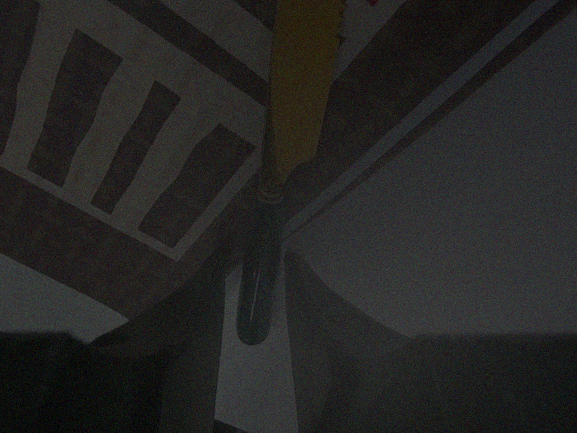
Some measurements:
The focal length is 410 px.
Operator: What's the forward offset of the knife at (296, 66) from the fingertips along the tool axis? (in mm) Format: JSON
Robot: {"answer_mm": 8}
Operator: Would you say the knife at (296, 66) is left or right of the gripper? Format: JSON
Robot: {"answer": "right"}
